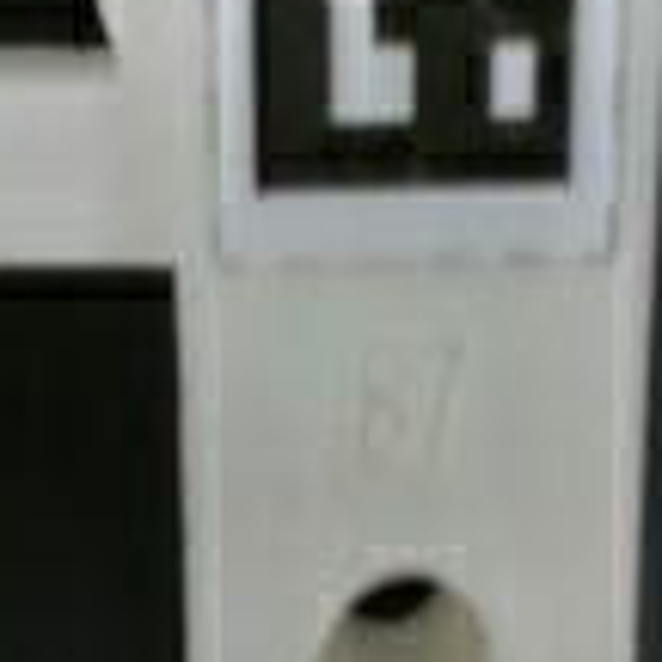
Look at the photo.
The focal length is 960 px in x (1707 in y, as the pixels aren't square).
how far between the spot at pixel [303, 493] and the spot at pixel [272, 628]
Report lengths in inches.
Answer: approx 0.2 inches
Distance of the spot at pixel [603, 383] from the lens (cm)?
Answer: Estimated at 6.1 centimeters.
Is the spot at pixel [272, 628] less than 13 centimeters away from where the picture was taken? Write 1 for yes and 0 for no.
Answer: 1
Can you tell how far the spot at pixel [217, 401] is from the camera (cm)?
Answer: That's 6.2 centimeters.
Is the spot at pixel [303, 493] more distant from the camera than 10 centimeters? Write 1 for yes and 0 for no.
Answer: 0
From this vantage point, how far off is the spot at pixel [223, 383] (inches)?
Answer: Depth: 2.4 inches.
